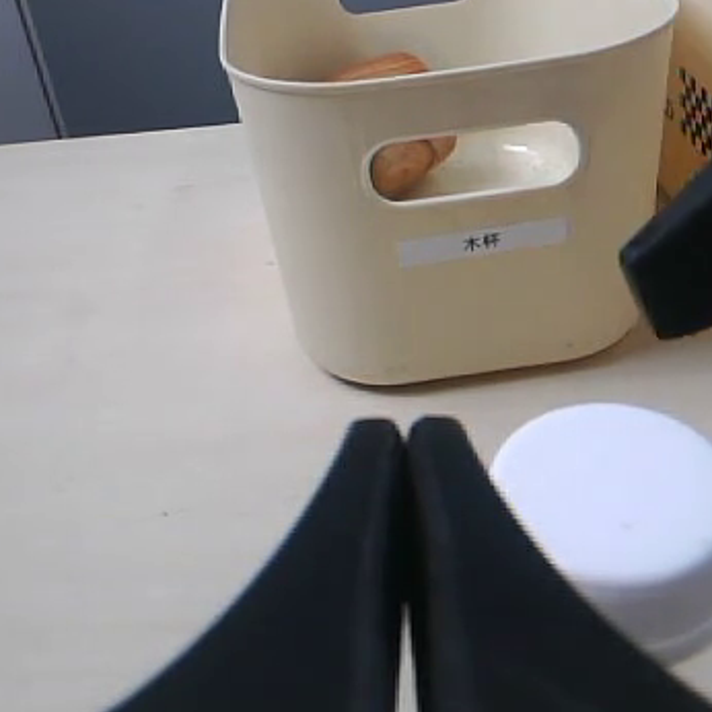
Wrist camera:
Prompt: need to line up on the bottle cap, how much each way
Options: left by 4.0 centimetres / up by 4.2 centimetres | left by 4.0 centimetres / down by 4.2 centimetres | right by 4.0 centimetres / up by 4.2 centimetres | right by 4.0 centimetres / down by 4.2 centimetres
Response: right by 4.0 centimetres / down by 4.2 centimetres

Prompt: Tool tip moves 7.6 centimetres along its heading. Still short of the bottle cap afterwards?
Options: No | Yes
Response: No

